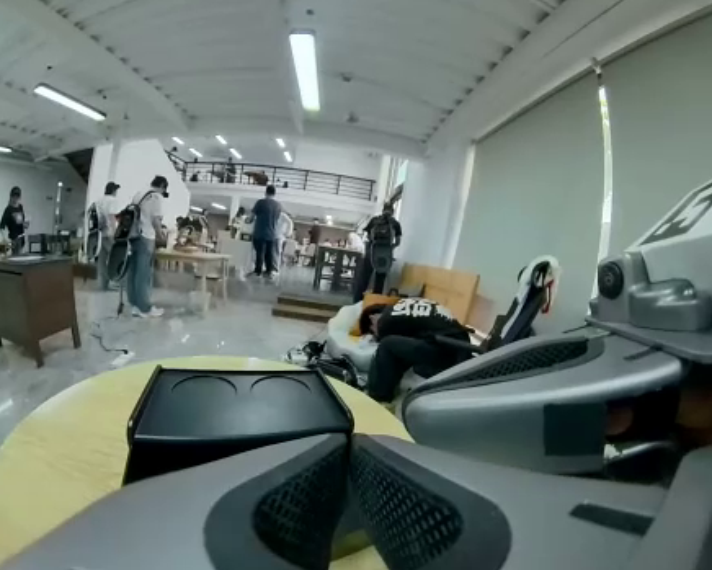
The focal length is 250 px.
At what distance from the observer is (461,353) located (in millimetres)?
1248

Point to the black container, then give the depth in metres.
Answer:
(235,410), 0.249 metres

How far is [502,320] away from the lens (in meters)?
1.76

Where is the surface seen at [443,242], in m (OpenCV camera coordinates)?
(1.101, -0.550, 3.061)

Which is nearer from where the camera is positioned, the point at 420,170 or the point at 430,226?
the point at 430,226

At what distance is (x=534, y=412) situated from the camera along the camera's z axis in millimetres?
62

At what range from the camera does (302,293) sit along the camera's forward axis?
4059 millimetres

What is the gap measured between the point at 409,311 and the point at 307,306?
2335 millimetres

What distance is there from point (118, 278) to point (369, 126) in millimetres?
3997

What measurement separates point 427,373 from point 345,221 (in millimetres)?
4326

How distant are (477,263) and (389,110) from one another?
237.5 cm

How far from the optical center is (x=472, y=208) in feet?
9.04

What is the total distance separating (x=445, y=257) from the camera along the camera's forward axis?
3.05 metres

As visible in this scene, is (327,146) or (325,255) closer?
(327,146)

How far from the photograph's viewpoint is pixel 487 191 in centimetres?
250.0

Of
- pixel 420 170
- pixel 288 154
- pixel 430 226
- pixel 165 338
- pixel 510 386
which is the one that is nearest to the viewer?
pixel 510 386

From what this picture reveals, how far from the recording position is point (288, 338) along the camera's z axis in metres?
2.59

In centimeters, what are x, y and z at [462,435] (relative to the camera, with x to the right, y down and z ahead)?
(4.0, 5.5, 7.7)
